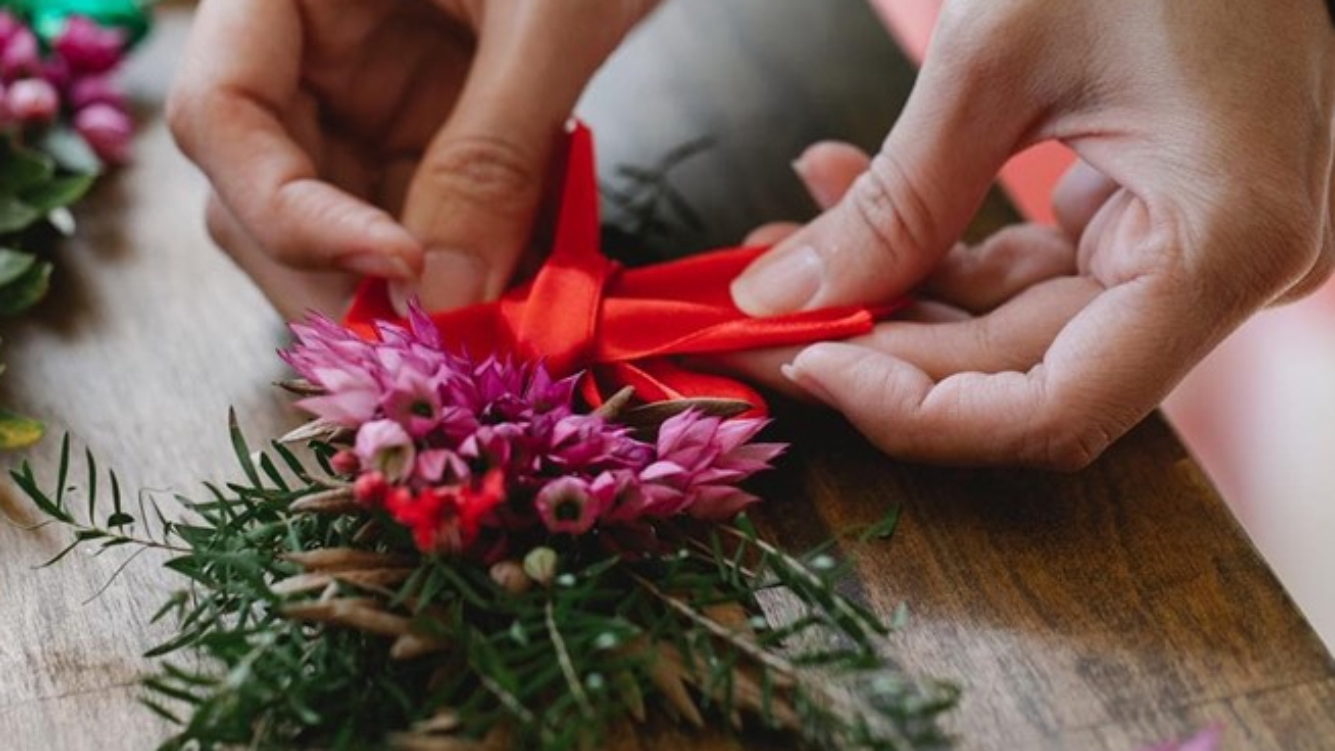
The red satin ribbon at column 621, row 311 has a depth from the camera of 53.4 centimetres.
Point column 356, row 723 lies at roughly 47.6 centimetres from the camera.
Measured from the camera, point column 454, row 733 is 47.6 centimetres away.
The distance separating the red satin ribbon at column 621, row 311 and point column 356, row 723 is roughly 9.5 centimetres.
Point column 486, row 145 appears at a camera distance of 56.5 centimetres.
